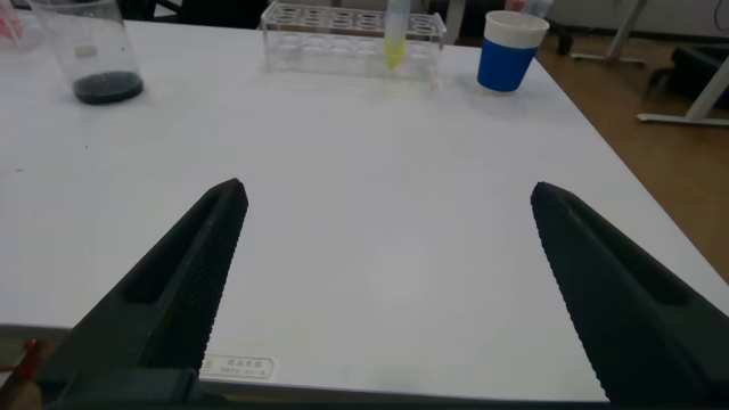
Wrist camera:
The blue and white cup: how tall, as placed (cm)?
It's 9.0 cm tall.
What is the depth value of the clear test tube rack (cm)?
54.2 cm or so.
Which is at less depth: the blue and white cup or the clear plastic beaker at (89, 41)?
Closer: the clear plastic beaker
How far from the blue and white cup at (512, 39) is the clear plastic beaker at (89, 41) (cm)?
That's roughly 46.9 cm.
